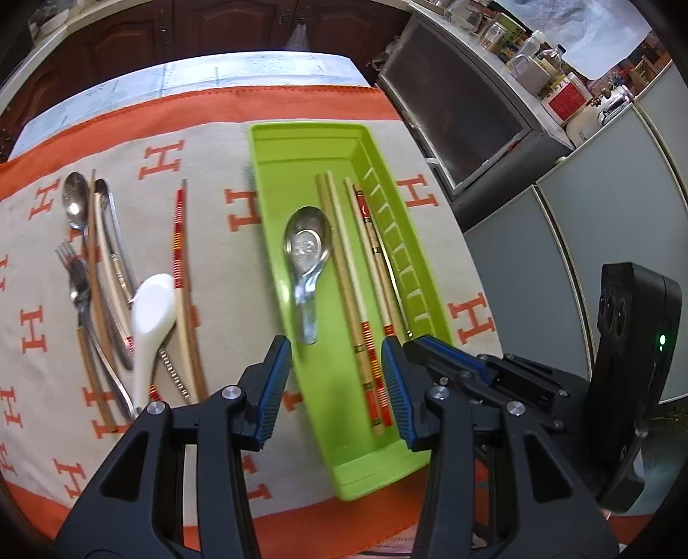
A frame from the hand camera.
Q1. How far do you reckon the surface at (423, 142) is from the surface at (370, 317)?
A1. Around 63.4cm

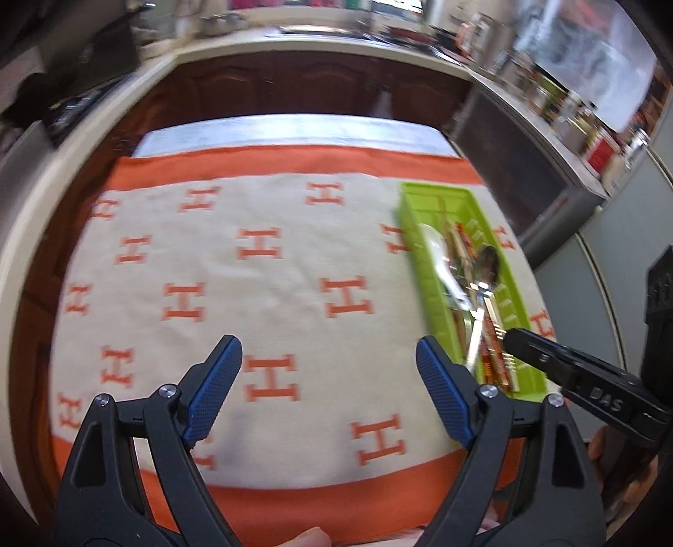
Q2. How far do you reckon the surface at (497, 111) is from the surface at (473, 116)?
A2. Around 12.9cm

